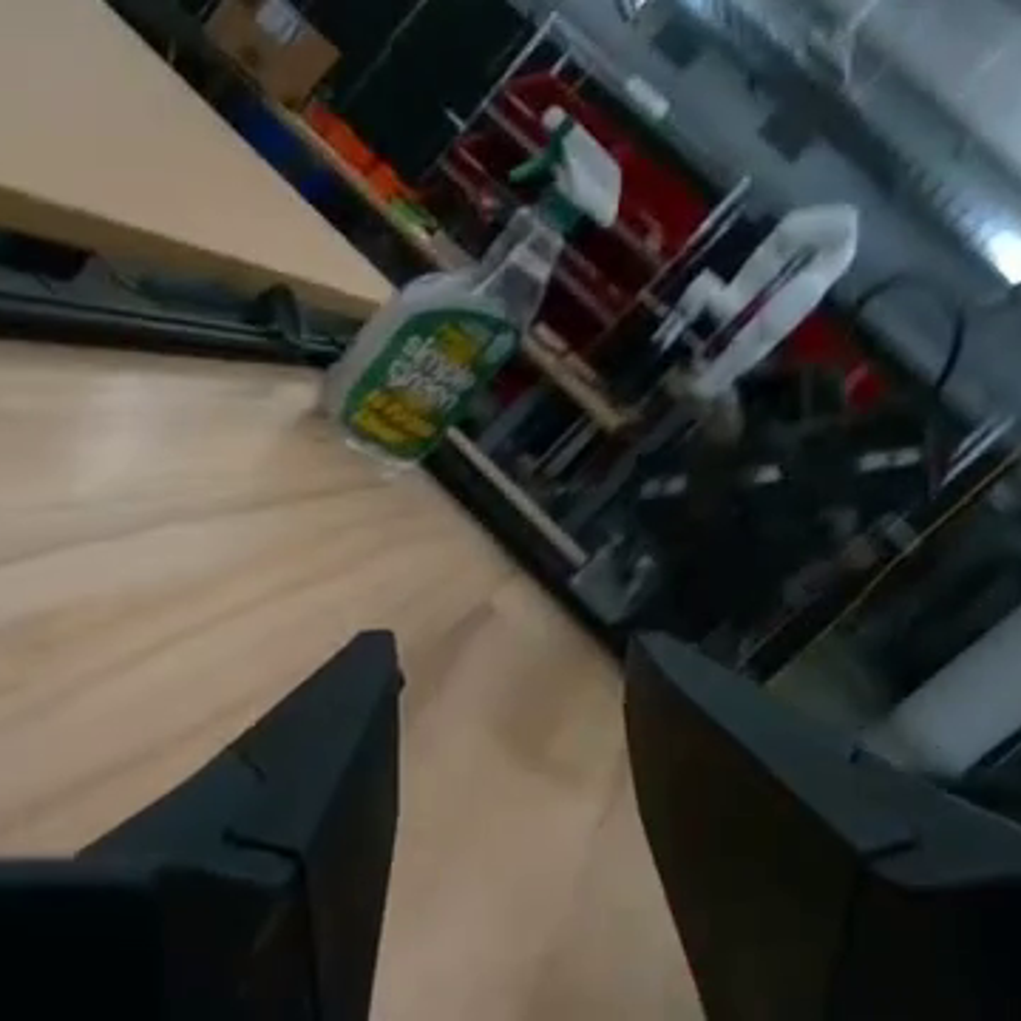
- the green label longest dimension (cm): 12.6
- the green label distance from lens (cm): 68.7
